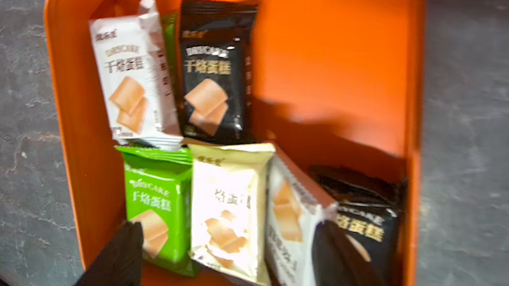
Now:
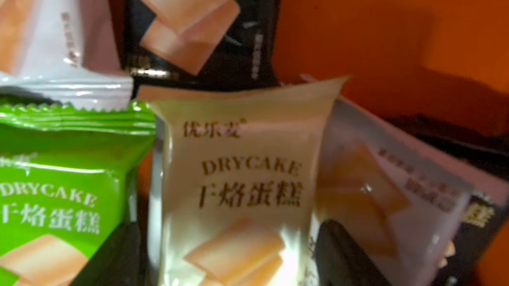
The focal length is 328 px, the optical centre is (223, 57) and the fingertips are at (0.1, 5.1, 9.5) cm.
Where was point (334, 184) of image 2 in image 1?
[276, 201]
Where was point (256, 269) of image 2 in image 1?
[233, 241]
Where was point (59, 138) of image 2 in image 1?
[155, 163]
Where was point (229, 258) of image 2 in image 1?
[220, 230]
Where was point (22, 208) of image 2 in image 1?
[140, 194]
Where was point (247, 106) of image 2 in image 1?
[229, 153]
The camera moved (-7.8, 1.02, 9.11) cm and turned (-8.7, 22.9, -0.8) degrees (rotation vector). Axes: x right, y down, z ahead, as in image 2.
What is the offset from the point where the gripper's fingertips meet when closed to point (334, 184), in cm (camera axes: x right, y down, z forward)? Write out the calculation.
In image 1: (276, 201)
Lens distortion: small
With the camera's turn undone = (276, 201) rotated by (8.7, -22.9, 0.8) degrees = (142, 146)
Parallax in x = 142 − 334 = -192 px
Pixels from centre = 142 − 223 = -81 px
Depth = (focal length × move right − pixels from centre × move ahead) / parallax = (328 × (-7.8) − (-81) × 9.11) / (-192) = (-2558.4 − (-737.91)) / (-192) = -1820.49 / (-192) = 9.5 cm
Right of the camera ≈ 3.2 cm
Down from the camera ≈ 3.4 cm
From the fingertips = (right, down, depth) − fingertips = (3.2, 3.4, 9.5) − (0.1, 5.1, 9.5) = (3.1, -1.7, 0.0) cm
Is that point where the fingertips would close? maybe
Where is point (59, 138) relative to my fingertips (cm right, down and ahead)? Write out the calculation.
In image 1: (155, 163)
Lens distortion: small
With the camera's turn undone = (155, 163) rotated by (8.7, -22.9, 0.8) degrees = (2, 122)
Parallax in x = 2 − 59 = -57 px
Pixels from centre = 2 − 223 = -221 px
Depth = (focal length × move right − pixels from centre × move ahead) / parallax = (328 × (-7.8) − (-221) × 9.11) / (-57) = (-2558.4 − (-2013.31)) / (-57) = -545.09 / (-57) = 9.6 cm
Right of the camera ≈ -4.8 cm
Down from the camera ≈ 2.2 cm
From the fingertips = (right, down, depth) − fingertips = (-4.8, 2.2, 9.6) − (0.1, 5.1, 9.5) = (-4.9, -2.9, 0.1) cm
Is that point where the fingertips would close? no
